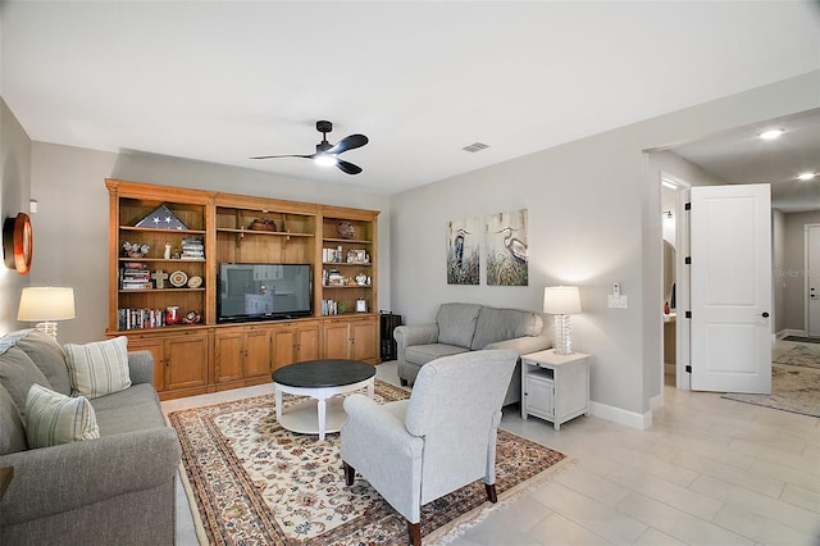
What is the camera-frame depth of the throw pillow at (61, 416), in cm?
161.5
